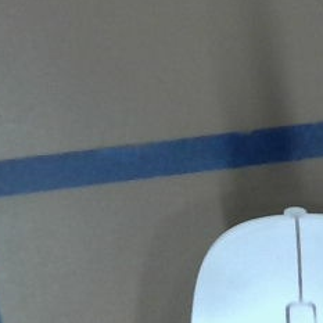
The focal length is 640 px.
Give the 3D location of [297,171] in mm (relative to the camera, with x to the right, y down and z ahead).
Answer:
(37, 3, 173)

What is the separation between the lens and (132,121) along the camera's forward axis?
17.3 centimetres

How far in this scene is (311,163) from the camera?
0.172 m

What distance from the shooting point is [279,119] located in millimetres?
169

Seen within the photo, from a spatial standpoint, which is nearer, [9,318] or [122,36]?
[122,36]

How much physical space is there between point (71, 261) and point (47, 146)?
0.034 meters

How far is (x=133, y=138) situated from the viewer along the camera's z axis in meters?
0.175

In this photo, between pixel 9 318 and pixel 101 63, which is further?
pixel 9 318

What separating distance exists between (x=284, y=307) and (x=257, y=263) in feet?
0.042

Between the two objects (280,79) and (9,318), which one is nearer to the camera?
(280,79)

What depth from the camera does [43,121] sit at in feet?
0.575

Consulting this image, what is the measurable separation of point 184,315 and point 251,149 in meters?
0.054

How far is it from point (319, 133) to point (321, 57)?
21 millimetres

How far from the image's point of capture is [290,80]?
0.165 m

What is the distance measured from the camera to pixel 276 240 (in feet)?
0.540

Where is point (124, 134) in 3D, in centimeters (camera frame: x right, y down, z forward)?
(-1.0, -0.7, 17.5)

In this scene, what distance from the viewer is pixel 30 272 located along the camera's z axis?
0.626 ft

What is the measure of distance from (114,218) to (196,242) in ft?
0.077

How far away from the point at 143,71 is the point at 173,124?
0.016 meters

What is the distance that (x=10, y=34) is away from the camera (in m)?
0.168

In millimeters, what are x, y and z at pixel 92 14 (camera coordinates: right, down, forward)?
(-17, -37, 165)
